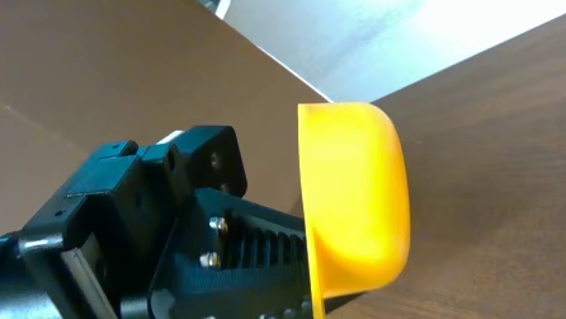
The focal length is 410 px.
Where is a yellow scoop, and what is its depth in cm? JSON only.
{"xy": [352, 158], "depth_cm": 10.8}
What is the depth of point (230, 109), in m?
0.898
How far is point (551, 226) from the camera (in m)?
0.342
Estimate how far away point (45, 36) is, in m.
0.775
